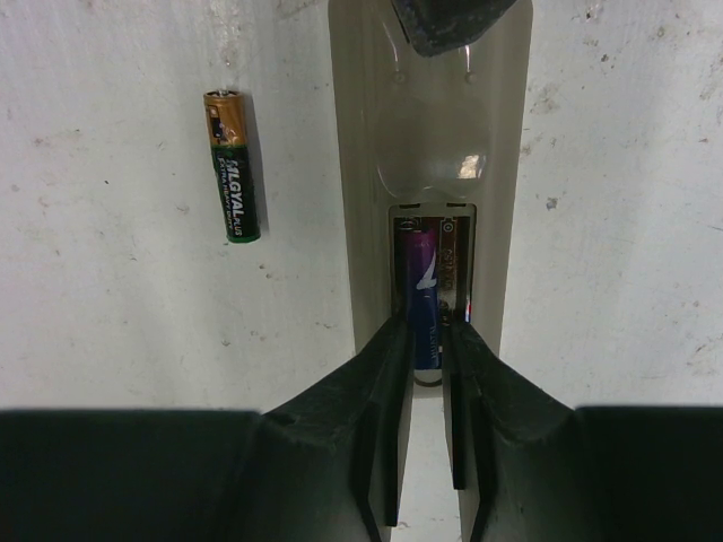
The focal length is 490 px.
### If this image were mirrored top-to-bottom, would the green-and-black battery @ [221, 101] then be to the right or left of the purple battery @ [417, 239]?
left

### A hand sweeping in sideways from the left side of the frame would come level with which one first, the purple battery @ [417, 239] or the green-and-black battery @ [221, 101]?
the green-and-black battery

